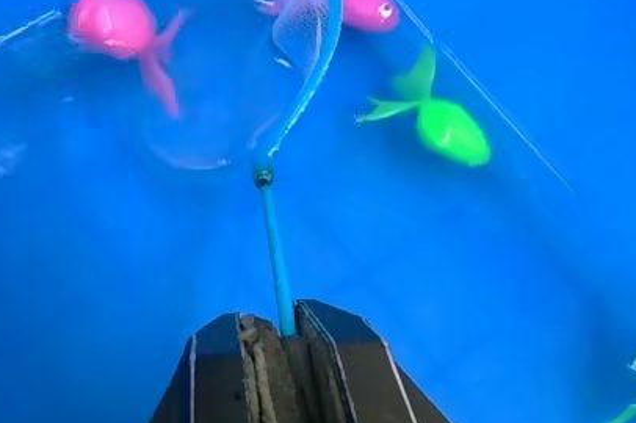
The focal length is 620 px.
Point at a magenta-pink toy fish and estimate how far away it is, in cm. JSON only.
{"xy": [112, 21], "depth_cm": 16.7}
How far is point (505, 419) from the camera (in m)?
0.160
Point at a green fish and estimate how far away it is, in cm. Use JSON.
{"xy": [450, 132], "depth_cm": 18.4}
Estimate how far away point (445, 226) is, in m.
0.182
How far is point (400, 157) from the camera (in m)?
0.189
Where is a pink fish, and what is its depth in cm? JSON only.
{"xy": [370, 7], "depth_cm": 19.1}
